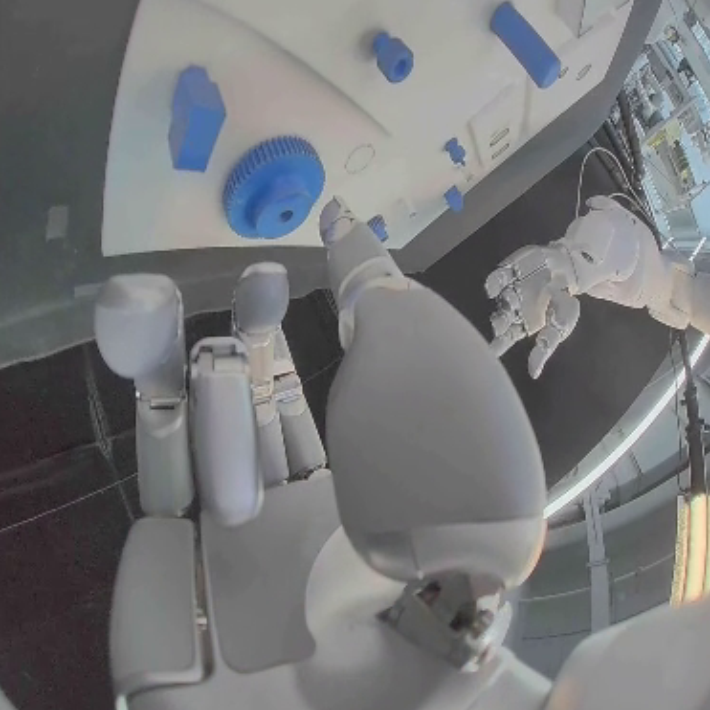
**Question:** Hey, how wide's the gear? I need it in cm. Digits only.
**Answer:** 4.6

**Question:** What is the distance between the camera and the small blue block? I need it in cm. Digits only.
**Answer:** 6.1

